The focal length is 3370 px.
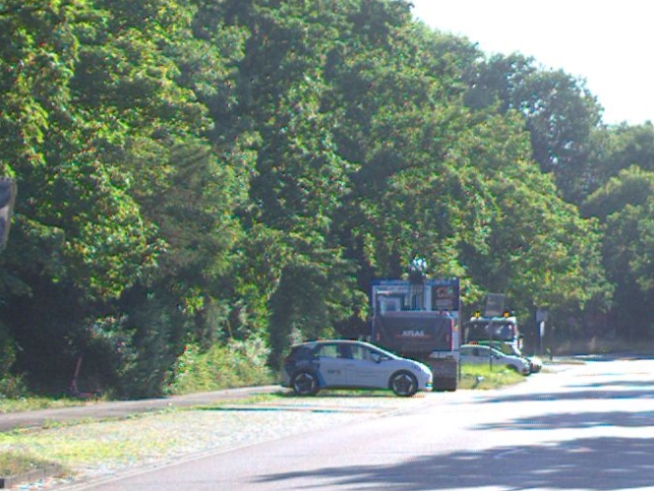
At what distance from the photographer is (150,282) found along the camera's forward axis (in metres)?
75.6

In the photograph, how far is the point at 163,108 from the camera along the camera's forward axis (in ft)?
238

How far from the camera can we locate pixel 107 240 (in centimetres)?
7548

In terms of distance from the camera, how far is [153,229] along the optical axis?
72.5m
